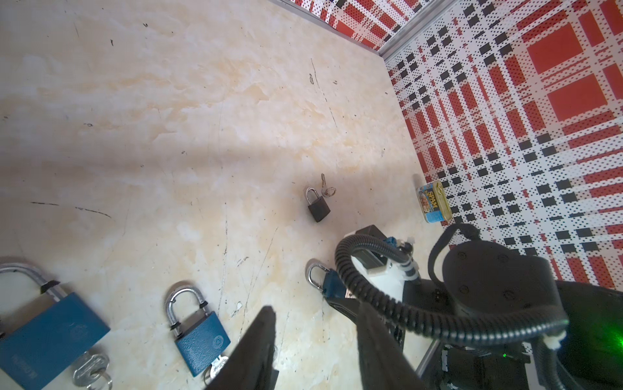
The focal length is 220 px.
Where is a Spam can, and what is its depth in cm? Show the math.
Position in the image: (433, 202)
Opposite edges: (421, 207), (447, 198)
Size in the image = sqrt((447 - 421)^2 + (207 - 198)^2) = 28 px
Actual size: about 6.9 cm
Distance = focal length * actual size / size in the image = 220 * 6.9 / 28 = 54.2 cm
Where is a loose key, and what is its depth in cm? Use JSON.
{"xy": [325, 188], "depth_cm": 37.9}
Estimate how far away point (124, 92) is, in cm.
22.7
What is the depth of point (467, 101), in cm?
61.9
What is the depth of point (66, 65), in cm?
20.4
